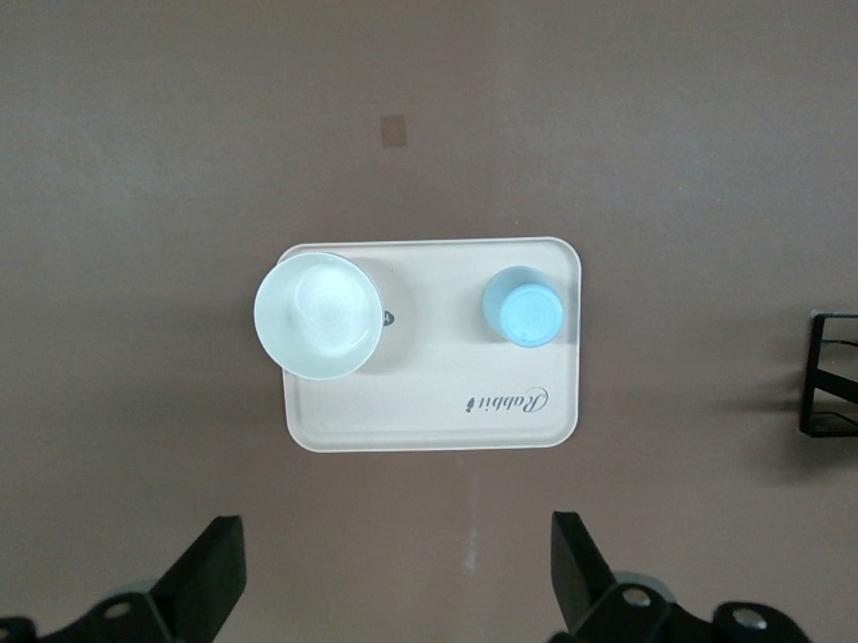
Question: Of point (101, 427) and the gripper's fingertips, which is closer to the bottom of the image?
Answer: the gripper's fingertips

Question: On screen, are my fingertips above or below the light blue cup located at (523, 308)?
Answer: below

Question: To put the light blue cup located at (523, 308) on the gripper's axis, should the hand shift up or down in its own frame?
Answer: up

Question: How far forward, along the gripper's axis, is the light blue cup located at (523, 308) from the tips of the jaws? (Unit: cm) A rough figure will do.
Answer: 28

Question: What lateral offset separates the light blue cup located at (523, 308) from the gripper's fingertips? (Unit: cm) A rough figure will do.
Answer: 9 right

